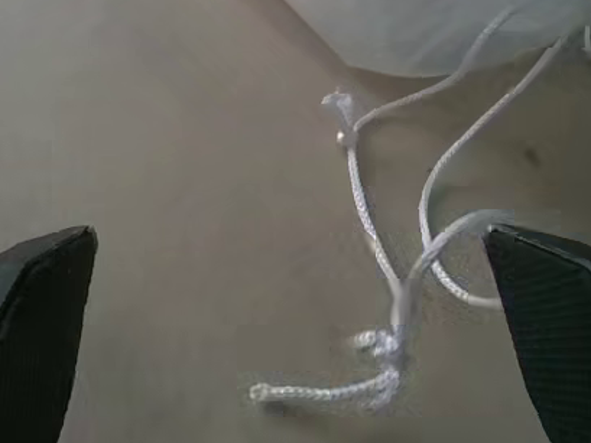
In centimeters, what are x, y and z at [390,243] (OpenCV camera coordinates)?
(2.7, 0.6, 16.7)

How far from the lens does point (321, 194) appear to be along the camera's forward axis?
0.563 feet

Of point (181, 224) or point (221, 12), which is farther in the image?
point (221, 12)

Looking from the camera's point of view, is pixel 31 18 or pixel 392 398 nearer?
pixel 392 398

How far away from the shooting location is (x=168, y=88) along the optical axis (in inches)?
7.12

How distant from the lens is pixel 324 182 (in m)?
0.175

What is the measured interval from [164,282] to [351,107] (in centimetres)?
10.2

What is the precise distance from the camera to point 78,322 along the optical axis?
0.093 metres

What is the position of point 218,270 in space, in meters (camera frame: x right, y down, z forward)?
(-0.019, 0.012, 0.142)

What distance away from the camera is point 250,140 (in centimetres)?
17.7

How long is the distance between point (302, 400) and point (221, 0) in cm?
16.5

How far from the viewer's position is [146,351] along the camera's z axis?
12.1cm

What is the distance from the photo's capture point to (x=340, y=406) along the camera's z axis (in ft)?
0.420

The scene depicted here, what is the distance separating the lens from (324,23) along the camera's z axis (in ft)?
0.689

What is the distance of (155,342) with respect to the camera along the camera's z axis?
123 millimetres

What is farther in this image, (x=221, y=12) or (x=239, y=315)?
(x=221, y=12)

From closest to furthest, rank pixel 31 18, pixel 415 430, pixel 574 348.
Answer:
pixel 574 348
pixel 415 430
pixel 31 18

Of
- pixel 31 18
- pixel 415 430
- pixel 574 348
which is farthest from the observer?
pixel 31 18

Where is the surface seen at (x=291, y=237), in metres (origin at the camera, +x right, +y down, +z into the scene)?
(-0.001, 0.004, 0.157)

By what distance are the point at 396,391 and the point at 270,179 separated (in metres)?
0.069

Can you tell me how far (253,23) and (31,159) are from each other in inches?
4.38

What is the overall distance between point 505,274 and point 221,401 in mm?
62

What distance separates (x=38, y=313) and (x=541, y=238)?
0.076 m
